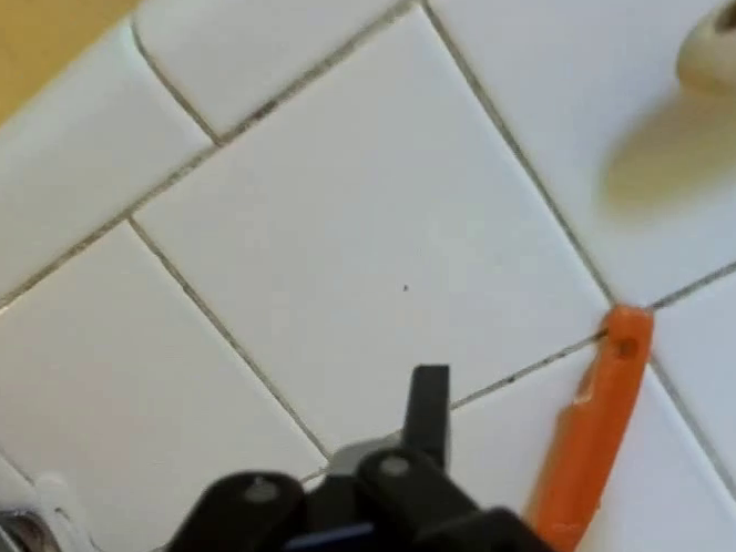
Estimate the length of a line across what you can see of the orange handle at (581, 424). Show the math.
True size ≈ 2.1 cm
Opposite edges: (558, 416), (623, 440)
Size in the image = √((623 − 558)² + (440 − 416)²) = 69 px
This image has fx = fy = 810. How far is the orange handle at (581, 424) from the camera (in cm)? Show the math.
Distance = focal length × true size ÷ size in the image = 810 × 2.1 ÷ 69 = 24.7 cm
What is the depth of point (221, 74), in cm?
22.1
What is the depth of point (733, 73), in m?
0.167
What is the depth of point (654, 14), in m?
0.197
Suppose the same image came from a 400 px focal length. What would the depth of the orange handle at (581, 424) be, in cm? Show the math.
Distance = focal length × true size ÷ size in the image = 400 × 2.1 ÷ 69 = 12.2 cm
